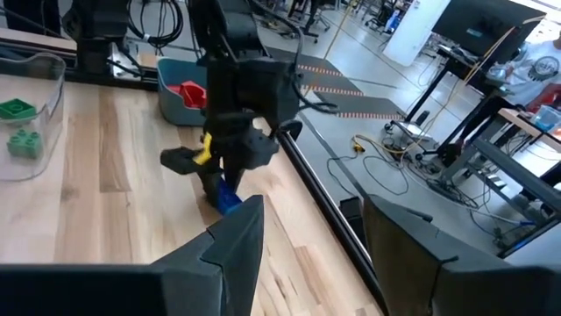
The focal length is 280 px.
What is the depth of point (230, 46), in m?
0.35
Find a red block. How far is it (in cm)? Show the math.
Location: (191, 91)
Opposite edges: (193, 82), (193, 107)
Size in pixels = 107 − 82 = 25 px
Actual size ≈ 5.3 cm
Depth = focal length × actual size / size in pixels = 280 × 5.3 / 25 = 59.4 cm
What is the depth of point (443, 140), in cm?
345.0
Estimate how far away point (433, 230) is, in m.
0.07
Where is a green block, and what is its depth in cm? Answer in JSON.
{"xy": [24, 144], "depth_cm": 35.3}
